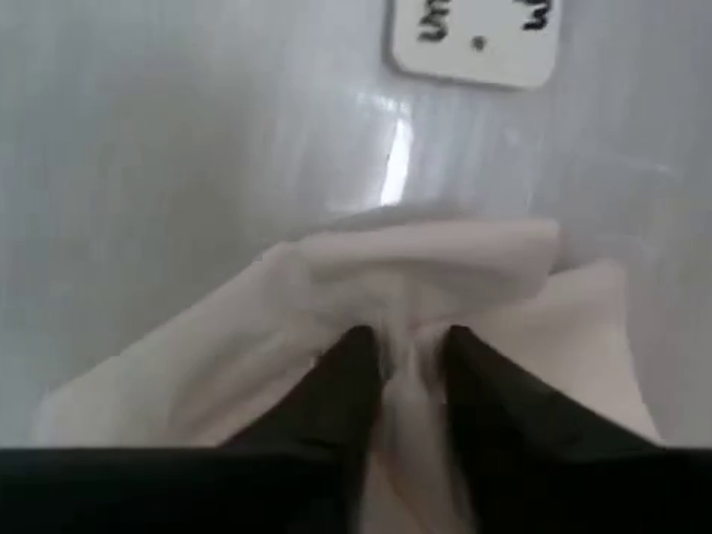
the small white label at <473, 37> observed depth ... 100 mm
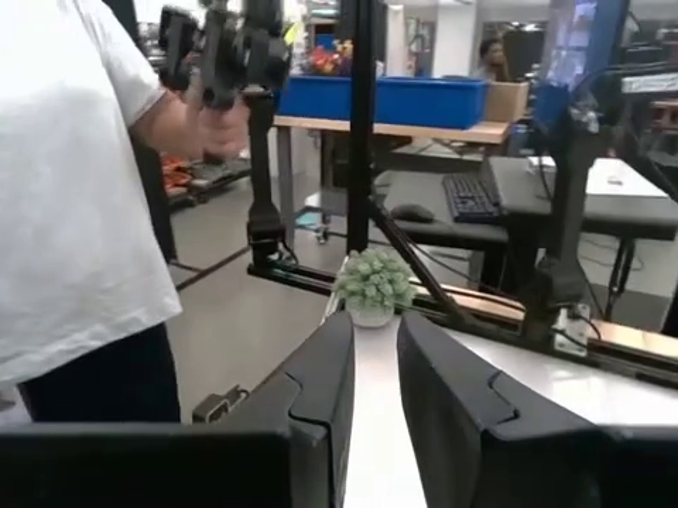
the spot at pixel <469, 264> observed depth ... 1194 mm
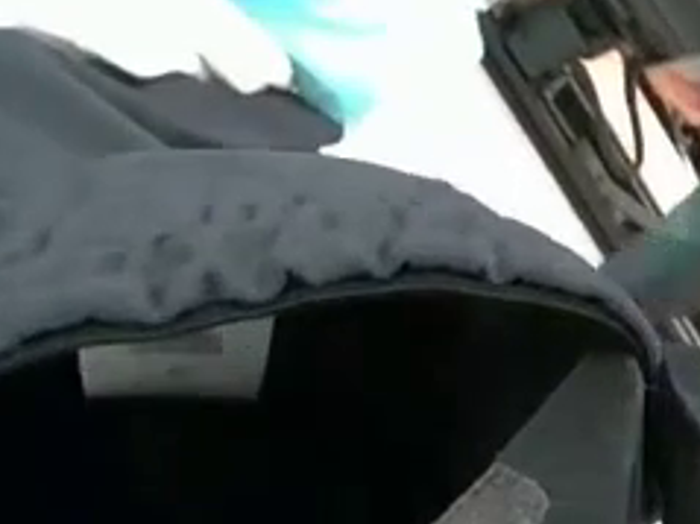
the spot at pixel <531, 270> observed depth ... 100 mm
